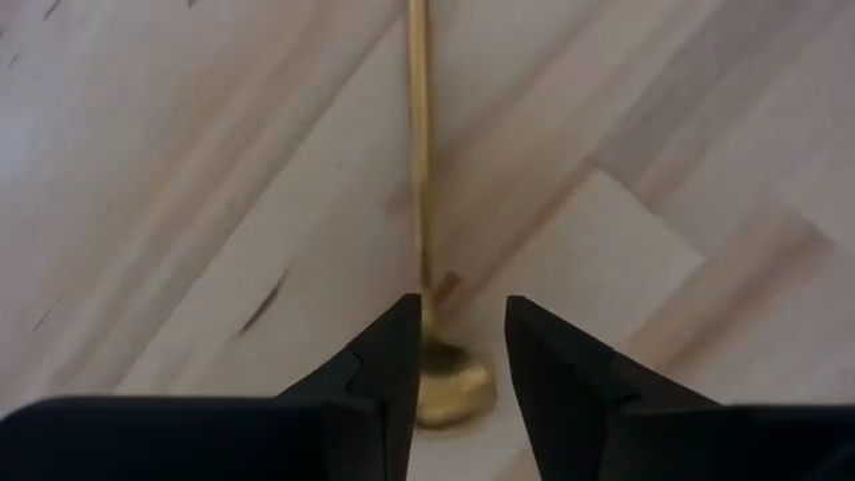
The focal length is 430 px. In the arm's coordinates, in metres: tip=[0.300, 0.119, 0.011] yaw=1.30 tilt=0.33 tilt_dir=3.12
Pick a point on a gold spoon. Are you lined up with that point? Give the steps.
Gold spoon: pixel (458, 381)
Going straight down, the gripper lands at: (470, 308)
Error right in the picture ≈ -0.004 m
Error up in the picture ≈ -0.021 m
Picture right, in the arm's axes = (cos(yaw), sin(yaw)) = (cos(1.30), sin(1.30)) = (0.267, 0.964)
Picture up, in the arm's axes = (-sin(yaw), cos(yaw)) = (-0.964, 0.267)
Move = error right × picture right + error up × picture up = -0.004 × (0.267, 0.964) + (-0.021) × (-0.964, 0.267) = (0.019, -0.009) m
Goal = tip + move = (0.300, 0.119) + (0.019, -0.009) = (0.319, 0.110) m
Length of the move = √(0.019² + (-0.009)²) = 0.021 m
Lined up (within 0.02 m)? 0.021 ≥ 0.02, so no
